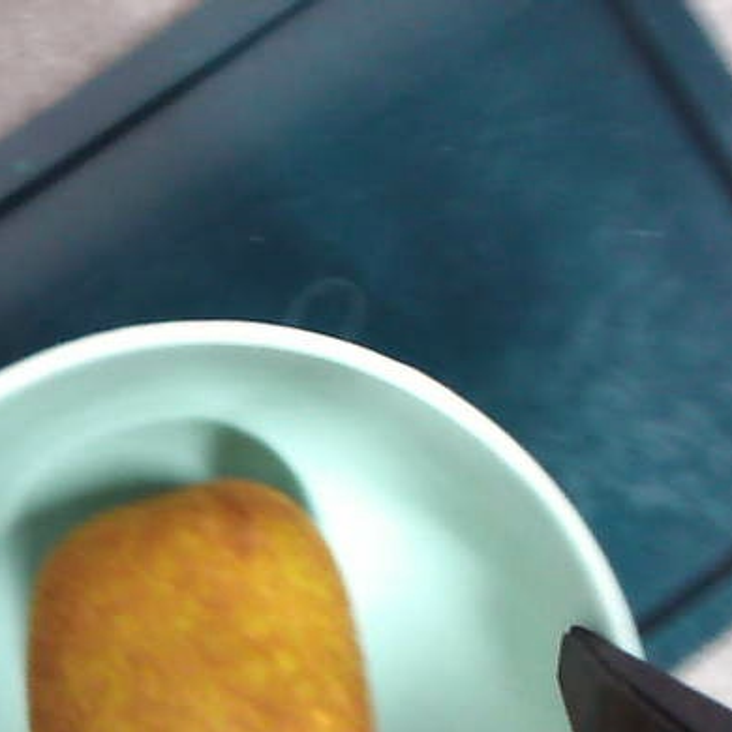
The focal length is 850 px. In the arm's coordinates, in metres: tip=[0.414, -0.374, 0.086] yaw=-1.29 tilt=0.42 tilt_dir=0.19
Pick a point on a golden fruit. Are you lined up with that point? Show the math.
Golden fruit: at (199, 686)
Where the gripper would land: (255, 652)
Offset right in the image ≈ -0.009 m
Offset up in the image ≈ -0.005 m
Image right, in the arm's axes = (cos(yaw), sin(yaw)) = (cos(-1.29), sin(-1.29)) = (0.277, -0.961)
Image up, in the arm's axes = (-sin(yaw), cos(yaw)) = (0.961, 0.277)
Move = offset right · image right + offset up · image up = -0.009 · (0.277, -0.961) + (-0.005) · (0.961, 0.277) = (-0.007, 0.007) m
Target = tip + move = (0.414, -0.374) + (-0.007, 0.007) = (0.407, -0.367) m
Distance to move = √((-0.007)² + 0.007²) = 0.010 m
Lined up (within 0.02 m)? 0.010 < 0.02, so yes
